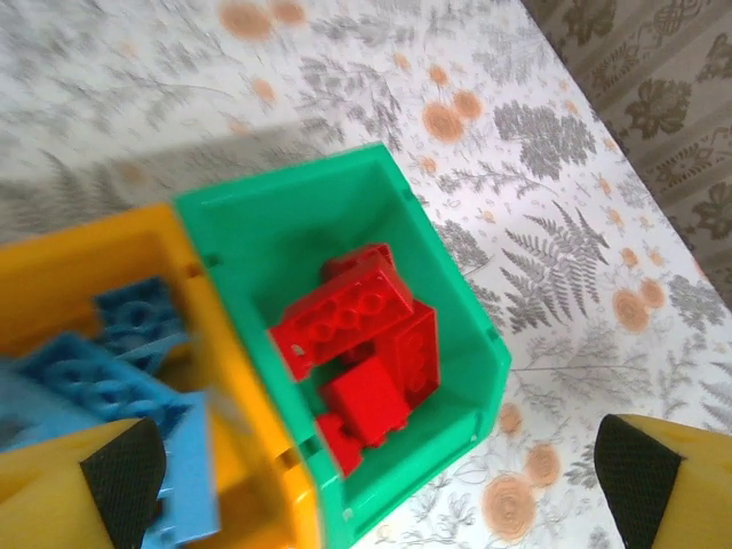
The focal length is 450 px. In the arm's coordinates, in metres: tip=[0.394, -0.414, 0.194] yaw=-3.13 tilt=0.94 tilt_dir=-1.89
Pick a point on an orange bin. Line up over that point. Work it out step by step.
Orange bin: at (80, 256)
Spot straight below the gripper: (279, 454)
Error right in the image ≈ -0.085 m
Error up in the image ≈ 0.073 m
Image right, in the arm's axes = (cos(yaw), sin(yaw)) = (cos(-3.13), sin(-3.13)) = (-1.000, -0.012)
Image up, in the arm's axes = (-sin(yaw), cos(yaw)) = (0.012, -1.000)
Move = error right * image right + error up * image up = -0.085 * (-1.000, -0.012) + 0.073 * (0.012, -1.000) = (0.086, -0.072) m
Goal = tip + move = (0.394, -0.414) + (0.086, -0.072) = (0.480, -0.486) m
Distance to move = sqrt(0.086^2 + (-0.072)^2) = 0.112 m
Already lined up (within 0.02 m)? 0.112 >= 0.02, so no
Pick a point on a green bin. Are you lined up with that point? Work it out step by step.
Green bin: at (292, 230)
Spot straight below the gripper: (279, 454)
Error right in the image ≈ 0.008 m
Error up in the image ≈ 0.128 m
Image right, in the arm's axes = (cos(yaw), sin(yaw)) = (cos(-3.13), sin(-3.13)) = (-1.000, -0.012)
Image up, in the arm's axes = (-sin(yaw), cos(yaw)) = (0.012, -1.000)
Move = error right * image right + error up * image up = 0.008 * (-1.000, -0.012) + 0.128 * (0.012, -1.000) = (-0.006, -0.128) m
Goal = tip + move = (0.394, -0.414) + (-0.006, -0.128) = (0.388, -0.542) m
Distance to move = sqrt((-0.006)^2 + (-0.128)^2) = 0.128 m
Lined up (within 0.02 m)? 0.128 >= 0.02, so no
